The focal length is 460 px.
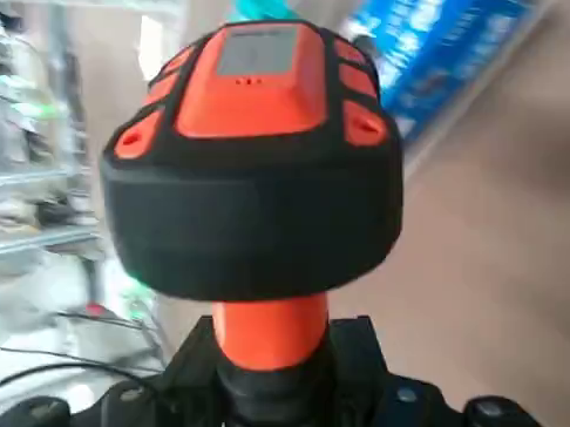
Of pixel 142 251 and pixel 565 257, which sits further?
pixel 565 257

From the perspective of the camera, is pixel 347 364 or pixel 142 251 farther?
pixel 347 364

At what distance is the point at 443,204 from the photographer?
0.344 m

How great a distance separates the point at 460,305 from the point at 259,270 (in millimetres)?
315

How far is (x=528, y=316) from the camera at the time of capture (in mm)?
303

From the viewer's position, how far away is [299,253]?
0.247ft

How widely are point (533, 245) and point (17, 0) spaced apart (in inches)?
14.12

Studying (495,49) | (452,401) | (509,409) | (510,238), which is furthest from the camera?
(452,401)

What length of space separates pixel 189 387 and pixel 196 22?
2.041ft

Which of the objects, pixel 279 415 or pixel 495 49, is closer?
pixel 279 415

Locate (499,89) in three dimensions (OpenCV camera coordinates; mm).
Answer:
(141, -82, 286)

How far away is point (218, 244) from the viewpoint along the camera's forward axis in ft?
0.243

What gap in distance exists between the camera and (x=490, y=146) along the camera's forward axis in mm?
299

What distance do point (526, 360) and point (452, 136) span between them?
0.167 m

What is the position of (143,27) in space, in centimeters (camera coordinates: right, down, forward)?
(-25.2, -33.3, 80.9)

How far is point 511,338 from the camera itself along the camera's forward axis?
0.317 metres

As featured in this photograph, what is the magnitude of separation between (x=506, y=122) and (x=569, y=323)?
5.30 inches

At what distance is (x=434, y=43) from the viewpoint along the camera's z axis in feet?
0.774

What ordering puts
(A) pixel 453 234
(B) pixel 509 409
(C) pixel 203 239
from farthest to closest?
1. (A) pixel 453 234
2. (B) pixel 509 409
3. (C) pixel 203 239

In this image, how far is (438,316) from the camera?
0.372 m

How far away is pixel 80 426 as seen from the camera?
10.2cm

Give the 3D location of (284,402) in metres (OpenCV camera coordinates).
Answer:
(0.000, 0.044, 0.108)
